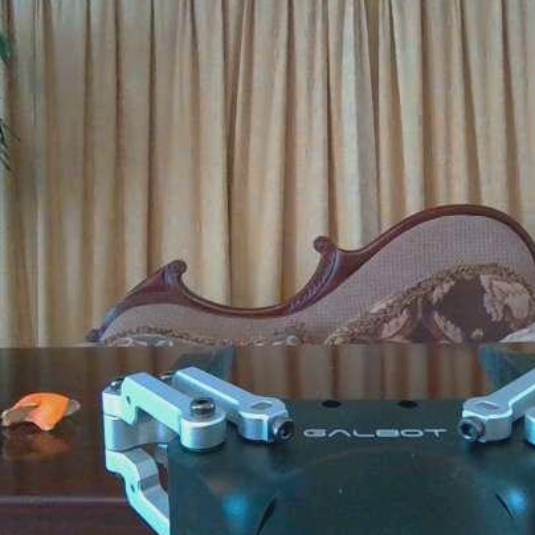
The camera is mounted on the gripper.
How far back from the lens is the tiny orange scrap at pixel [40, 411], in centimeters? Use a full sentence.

The depth of the tiny orange scrap at pixel [40, 411] is 43.7 cm.

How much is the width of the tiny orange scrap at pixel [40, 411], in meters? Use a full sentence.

In reality, the tiny orange scrap at pixel [40, 411] is 0.032 m wide.

